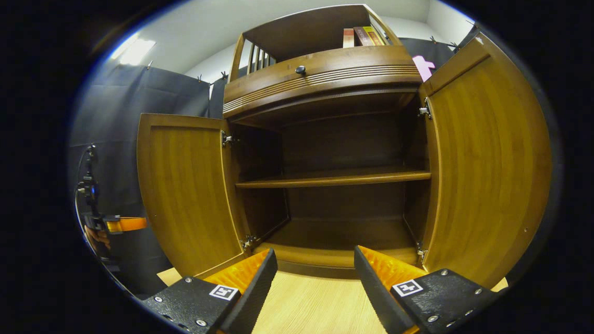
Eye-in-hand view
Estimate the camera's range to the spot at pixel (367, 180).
roughly 34.0 cm
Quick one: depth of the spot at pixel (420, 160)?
roughly 35.1 cm
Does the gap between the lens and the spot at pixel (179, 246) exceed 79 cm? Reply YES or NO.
NO
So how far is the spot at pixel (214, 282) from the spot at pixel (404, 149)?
roughly 65.9 cm
